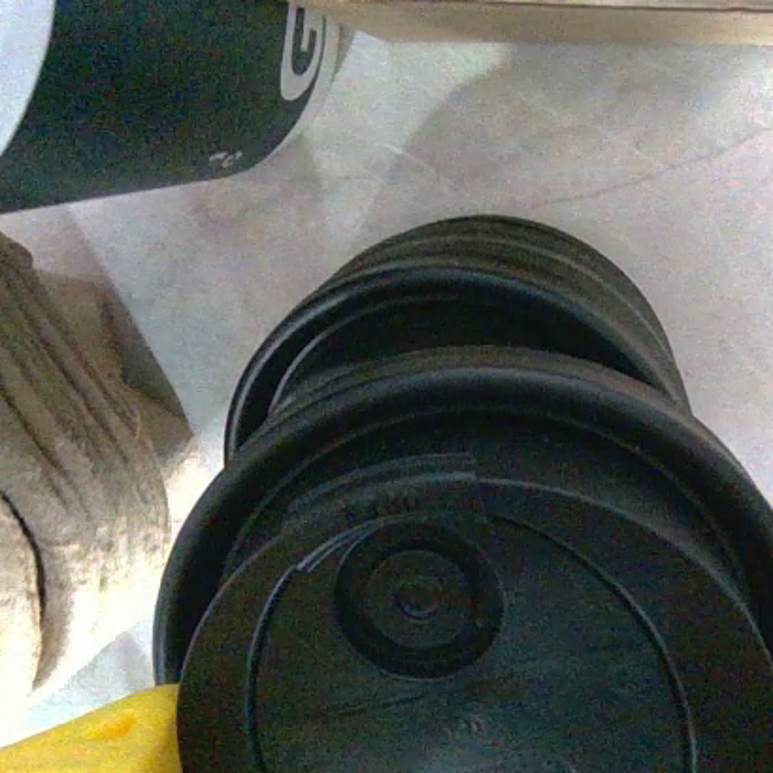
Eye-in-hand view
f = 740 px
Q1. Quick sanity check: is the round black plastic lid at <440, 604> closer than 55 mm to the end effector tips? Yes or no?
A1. Yes.

